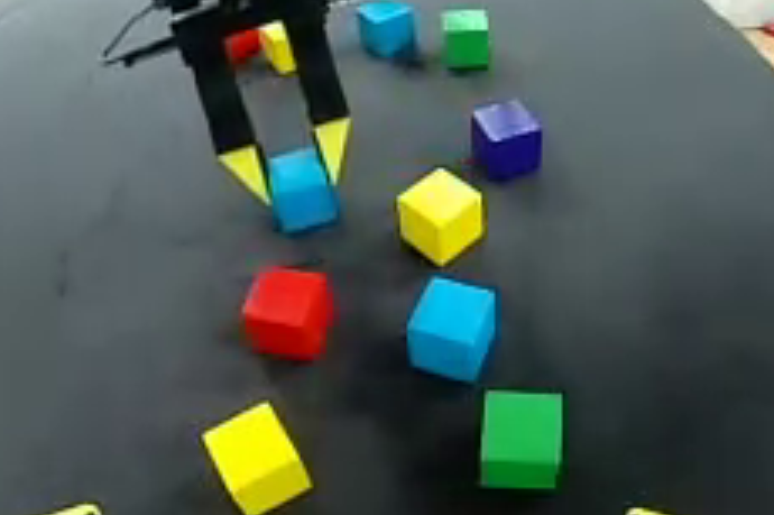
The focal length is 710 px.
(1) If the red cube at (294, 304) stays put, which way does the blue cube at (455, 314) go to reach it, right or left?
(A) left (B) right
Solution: A
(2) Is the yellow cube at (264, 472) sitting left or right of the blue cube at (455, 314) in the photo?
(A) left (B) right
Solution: A
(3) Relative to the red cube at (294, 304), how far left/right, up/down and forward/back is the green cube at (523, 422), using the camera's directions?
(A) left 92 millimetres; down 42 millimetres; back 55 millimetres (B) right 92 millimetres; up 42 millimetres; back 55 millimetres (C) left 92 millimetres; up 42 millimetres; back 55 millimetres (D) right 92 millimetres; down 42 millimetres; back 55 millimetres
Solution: D
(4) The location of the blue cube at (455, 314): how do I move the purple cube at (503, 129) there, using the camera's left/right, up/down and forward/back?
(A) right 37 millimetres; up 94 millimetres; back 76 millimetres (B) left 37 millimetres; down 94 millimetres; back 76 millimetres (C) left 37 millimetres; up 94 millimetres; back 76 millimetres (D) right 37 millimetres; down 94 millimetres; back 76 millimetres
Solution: B
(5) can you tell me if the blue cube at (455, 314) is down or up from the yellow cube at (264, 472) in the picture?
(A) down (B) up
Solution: B
